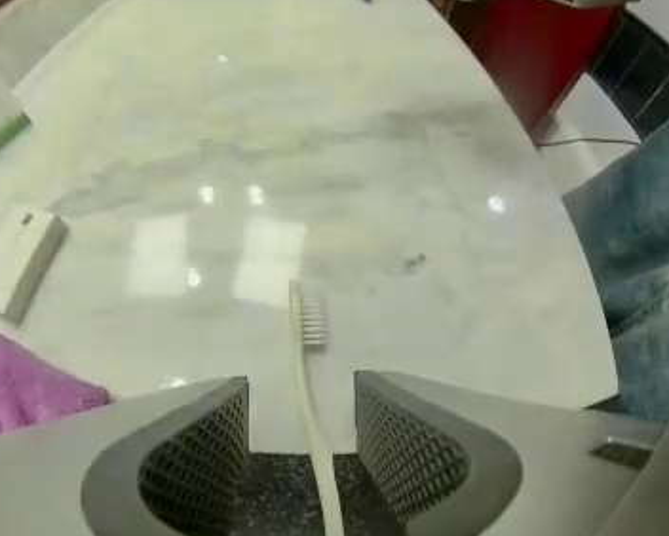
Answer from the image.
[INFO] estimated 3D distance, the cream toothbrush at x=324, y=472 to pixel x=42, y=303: 0.19 metres
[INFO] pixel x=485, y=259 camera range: 0.18 metres
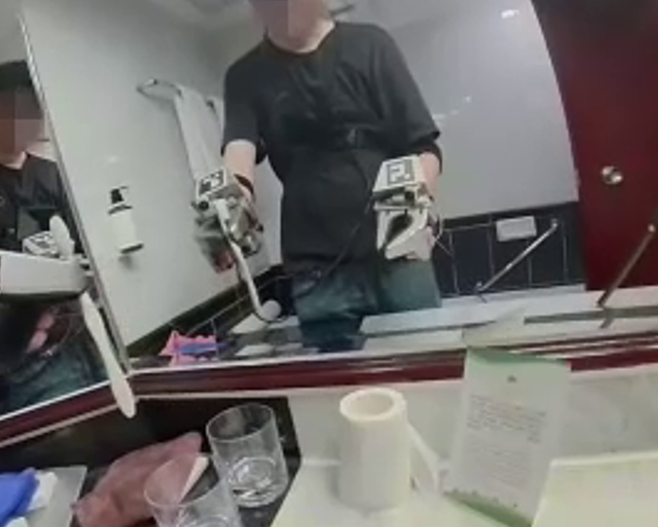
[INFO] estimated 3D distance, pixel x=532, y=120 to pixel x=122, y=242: 2.32 metres
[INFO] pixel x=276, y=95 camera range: 0.97 metres
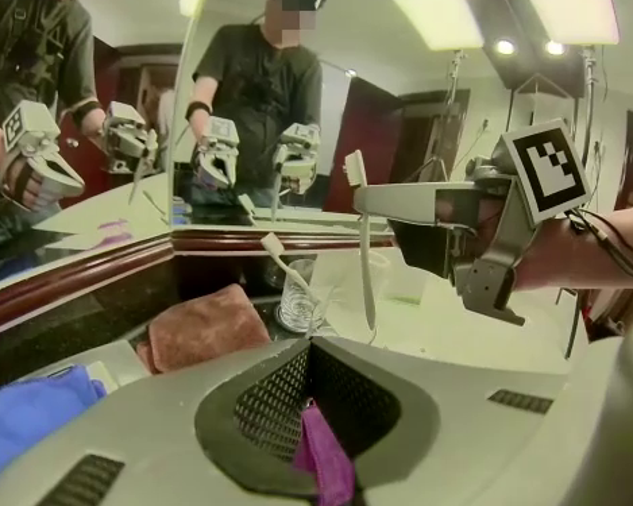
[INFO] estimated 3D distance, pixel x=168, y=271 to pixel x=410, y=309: 0.46 metres
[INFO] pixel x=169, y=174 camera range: 0.20 metres
